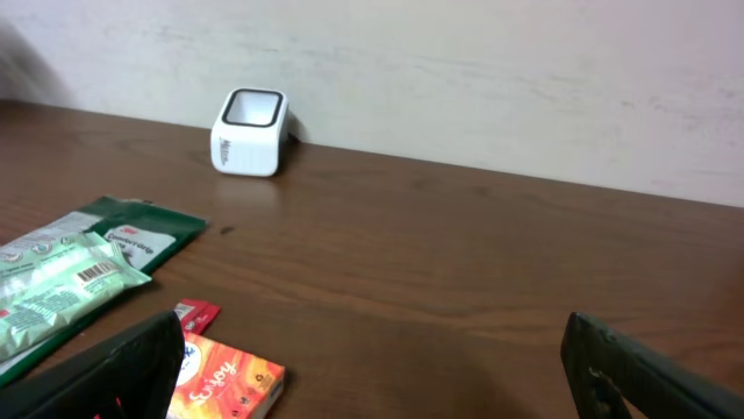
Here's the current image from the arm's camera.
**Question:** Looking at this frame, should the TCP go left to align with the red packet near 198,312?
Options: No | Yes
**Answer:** Yes

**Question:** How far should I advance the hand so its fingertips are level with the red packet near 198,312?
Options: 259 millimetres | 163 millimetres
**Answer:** 163 millimetres

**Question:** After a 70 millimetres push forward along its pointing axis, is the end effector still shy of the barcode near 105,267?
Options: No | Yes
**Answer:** Yes

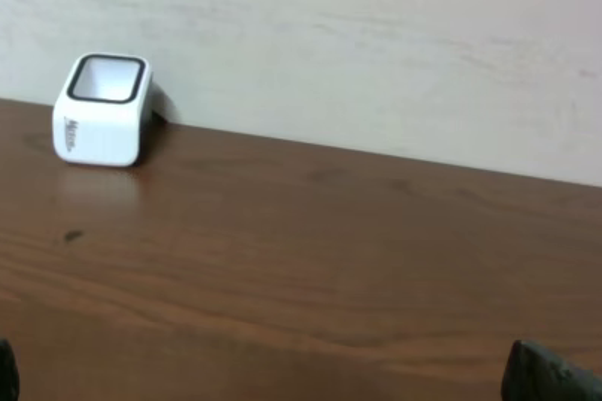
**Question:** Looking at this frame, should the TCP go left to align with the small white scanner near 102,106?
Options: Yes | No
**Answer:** Yes

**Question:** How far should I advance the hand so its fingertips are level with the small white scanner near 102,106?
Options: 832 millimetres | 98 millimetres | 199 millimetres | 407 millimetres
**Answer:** 407 millimetres

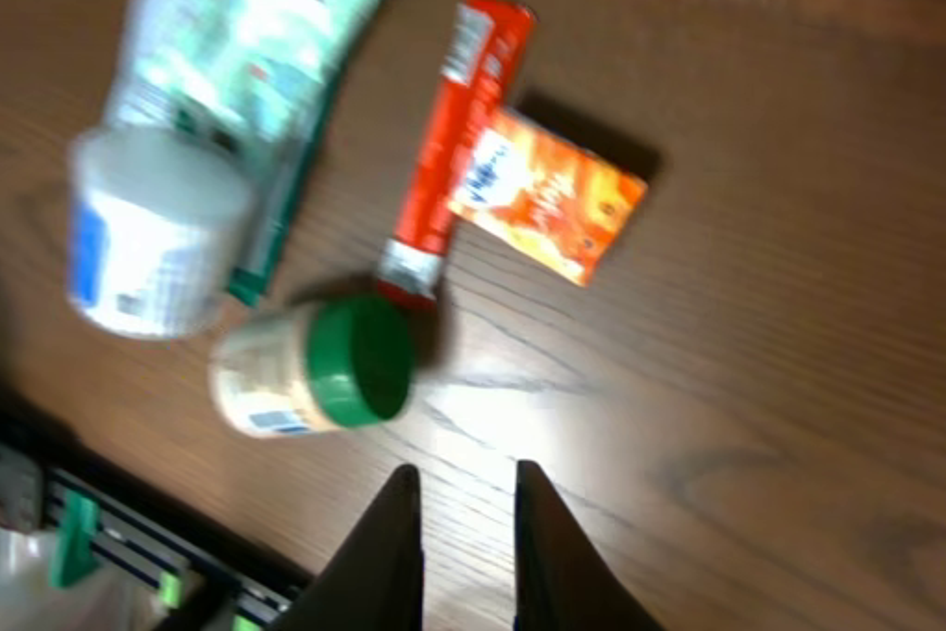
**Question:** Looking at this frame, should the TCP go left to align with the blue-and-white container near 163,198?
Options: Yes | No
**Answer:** Yes

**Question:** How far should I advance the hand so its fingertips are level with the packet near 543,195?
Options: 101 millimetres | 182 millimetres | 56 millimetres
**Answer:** 182 millimetres

